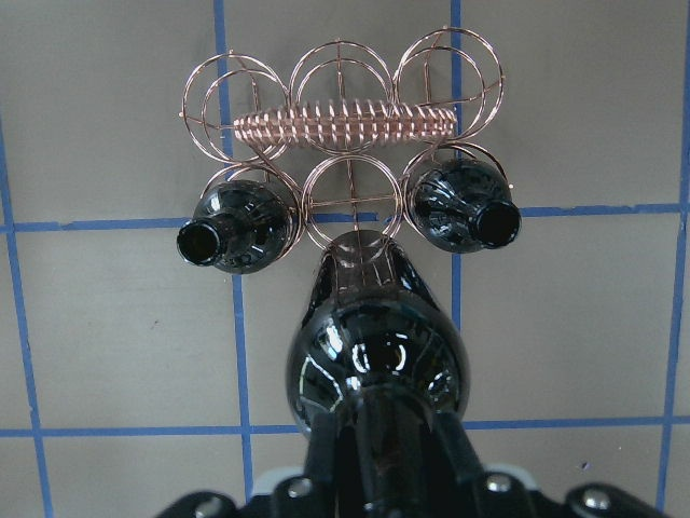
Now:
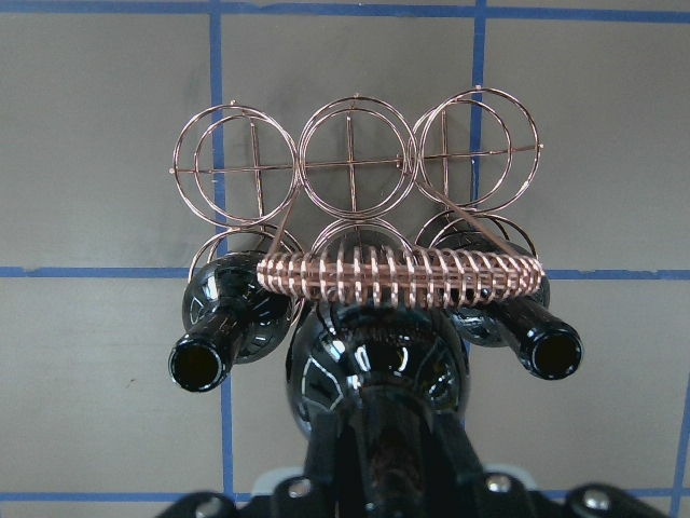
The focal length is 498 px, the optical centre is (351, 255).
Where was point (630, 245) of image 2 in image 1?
[608, 181]
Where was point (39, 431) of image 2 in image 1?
[75, 371]
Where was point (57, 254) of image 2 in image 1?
[87, 208]
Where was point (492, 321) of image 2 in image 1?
[459, 225]
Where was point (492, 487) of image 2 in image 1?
on the gripper
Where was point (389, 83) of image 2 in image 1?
[376, 40]
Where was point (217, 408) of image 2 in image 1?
[232, 346]
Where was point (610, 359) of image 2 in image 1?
[595, 291]
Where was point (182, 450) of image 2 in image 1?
[202, 386]
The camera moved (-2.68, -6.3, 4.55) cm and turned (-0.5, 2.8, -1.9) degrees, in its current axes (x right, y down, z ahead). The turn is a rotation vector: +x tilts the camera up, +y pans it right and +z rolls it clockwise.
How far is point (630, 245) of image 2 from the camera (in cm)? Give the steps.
Same point in image 1: (608, 181)
Lens distortion: small
With the camera's turn undone = (608, 181) rotated by (0.5, -2.8, 1.9) degrees = (581, 186)
Shift in y = 186 − 245 = -59 px
Pixels from centre = 186 − 255 = -69 px
Depth = (focal length × move down − pixels from centre × move ahead) ÷ shift = (498 × (-6.3) − (-69) × 4.55) ÷ (-59) = (-3137.4 − (-313.95)) ÷ (-59) = -2823.45 ÷ (-59) = 47.9 cm
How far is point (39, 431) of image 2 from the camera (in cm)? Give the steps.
Same point in image 1: (75, 371)
Lens distortion: small
With the camera's turn undone = (75, 371) rotated by (0.5, -2.8, 1.9) degrees = (39, 360)
Shift in y = 360 − 431 = -71 px
Pixels from centre = 360 − 255 = 105 px
Depth = (focal length × move down − pixels from centre × move ahead) ÷ shift = (498 × (-6.3) − 105 × 4.55) ÷ (-71) = (-3137.4 − 477.75) ÷ (-71) = -3615.15 ÷ (-71) = 50.9 cm
